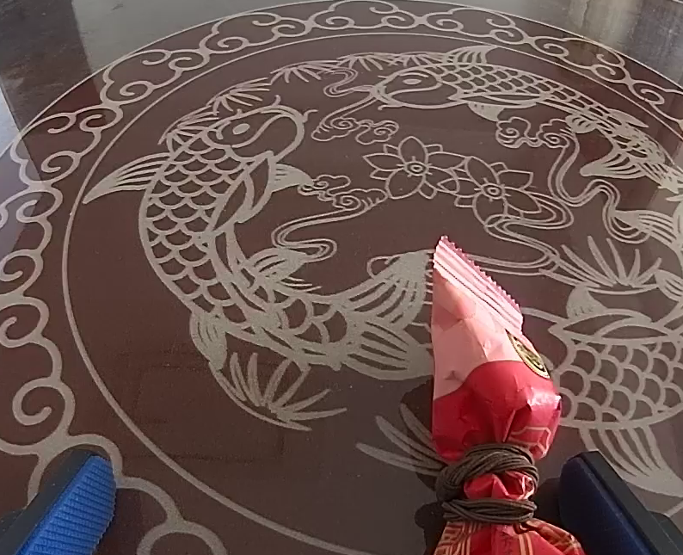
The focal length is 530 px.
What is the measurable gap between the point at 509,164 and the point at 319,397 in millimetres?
109

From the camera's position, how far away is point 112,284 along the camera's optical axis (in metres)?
0.144

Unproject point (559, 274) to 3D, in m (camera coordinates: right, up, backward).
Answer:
(0.064, 0.001, -0.146)

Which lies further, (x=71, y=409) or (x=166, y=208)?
(x=166, y=208)

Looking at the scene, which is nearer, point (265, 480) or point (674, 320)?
point (265, 480)

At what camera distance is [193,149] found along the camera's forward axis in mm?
182

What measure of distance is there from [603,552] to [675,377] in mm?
65

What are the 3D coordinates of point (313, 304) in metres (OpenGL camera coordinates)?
(-0.007, -0.007, -0.140)

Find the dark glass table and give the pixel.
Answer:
[261,52]

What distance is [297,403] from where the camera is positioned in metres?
0.122

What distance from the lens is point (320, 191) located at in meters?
0.167

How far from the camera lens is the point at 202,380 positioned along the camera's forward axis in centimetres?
12.5

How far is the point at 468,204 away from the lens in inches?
6.46

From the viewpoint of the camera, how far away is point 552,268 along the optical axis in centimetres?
14.8

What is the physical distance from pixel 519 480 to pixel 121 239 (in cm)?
13.1

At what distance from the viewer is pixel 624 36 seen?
0.265m

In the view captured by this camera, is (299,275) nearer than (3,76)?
Yes

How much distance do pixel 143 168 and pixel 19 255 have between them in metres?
0.054
